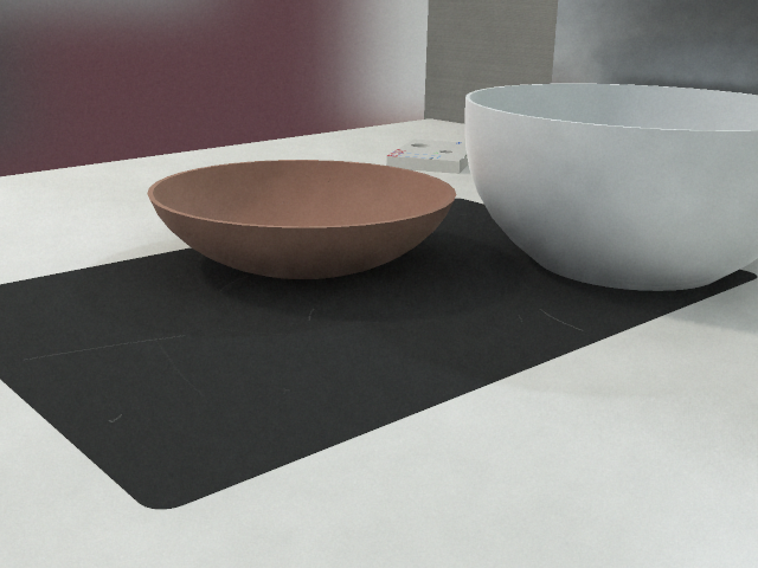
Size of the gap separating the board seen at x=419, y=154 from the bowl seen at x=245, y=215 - 20.1 centimetres
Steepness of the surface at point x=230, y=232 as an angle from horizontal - 67 degrees
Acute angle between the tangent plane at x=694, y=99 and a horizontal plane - 89 degrees
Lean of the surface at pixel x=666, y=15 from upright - 0 degrees
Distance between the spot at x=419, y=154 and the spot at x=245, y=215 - 27.5 centimetres
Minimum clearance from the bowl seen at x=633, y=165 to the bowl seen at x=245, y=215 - 1.2 centimetres
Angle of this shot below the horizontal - 19 degrees
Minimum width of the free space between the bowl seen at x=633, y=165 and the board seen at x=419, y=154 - 17.7 centimetres
